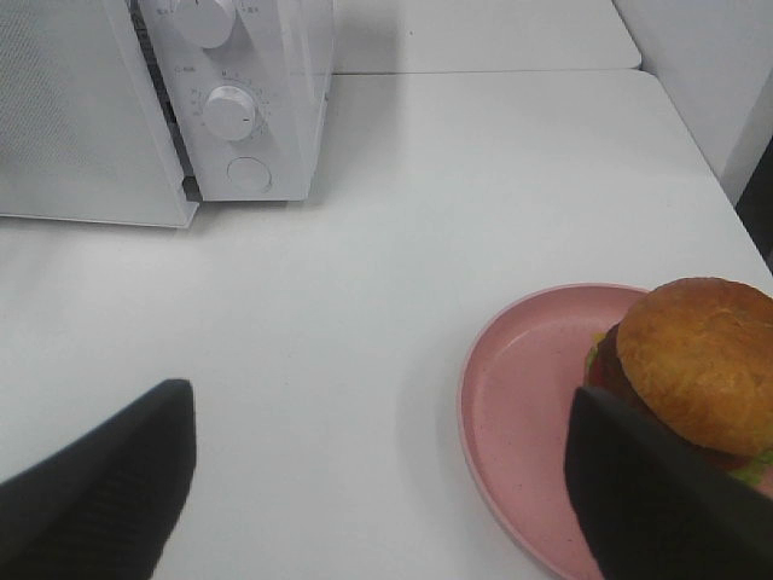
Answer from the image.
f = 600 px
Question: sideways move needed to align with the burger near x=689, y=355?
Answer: 14.0 centimeters right

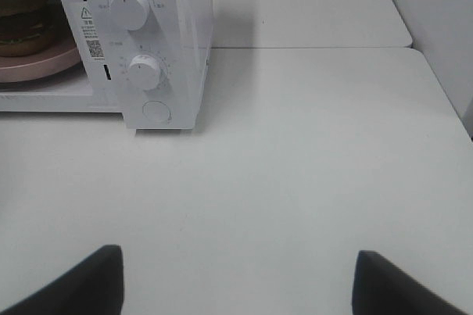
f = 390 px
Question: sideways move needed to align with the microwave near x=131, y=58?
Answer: 12.2 centimeters left

